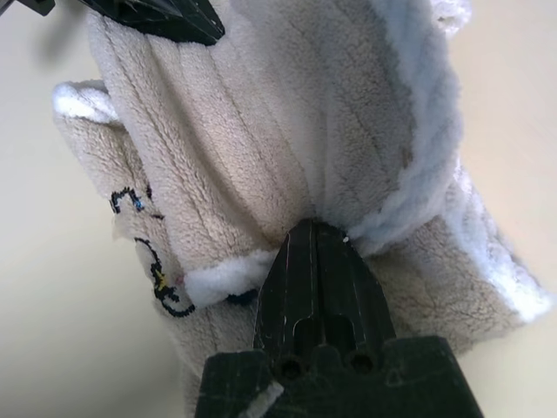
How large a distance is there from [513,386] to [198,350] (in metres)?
0.103

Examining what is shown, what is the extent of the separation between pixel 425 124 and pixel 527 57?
0.072m

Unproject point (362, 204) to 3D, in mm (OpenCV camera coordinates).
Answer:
(27, -1, 106)

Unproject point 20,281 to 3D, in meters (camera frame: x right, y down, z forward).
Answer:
(-0.099, 0.028, 0.132)

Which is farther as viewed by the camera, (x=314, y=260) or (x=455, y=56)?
(x=455, y=56)

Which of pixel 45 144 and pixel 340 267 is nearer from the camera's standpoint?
pixel 340 267

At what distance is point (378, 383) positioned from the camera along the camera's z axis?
2.28 inches

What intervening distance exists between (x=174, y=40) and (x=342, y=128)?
0.232 ft

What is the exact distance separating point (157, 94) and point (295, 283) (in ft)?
0.260

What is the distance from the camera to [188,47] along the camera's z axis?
126 mm

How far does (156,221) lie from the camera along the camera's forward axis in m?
0.113

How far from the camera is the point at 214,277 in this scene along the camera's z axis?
102 millimetres

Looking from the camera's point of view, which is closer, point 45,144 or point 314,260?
point 314,260

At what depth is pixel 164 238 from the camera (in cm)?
11.2

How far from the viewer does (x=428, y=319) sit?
10.2 centimetres

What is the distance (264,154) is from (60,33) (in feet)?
0.367

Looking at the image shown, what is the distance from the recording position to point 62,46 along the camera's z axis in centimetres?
14.8

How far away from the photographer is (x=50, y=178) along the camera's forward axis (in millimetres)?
138

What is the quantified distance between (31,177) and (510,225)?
0.183m

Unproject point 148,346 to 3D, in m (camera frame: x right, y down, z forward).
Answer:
(-0.046, 0.050, 0.124)

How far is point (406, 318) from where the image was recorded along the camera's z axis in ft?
0.338
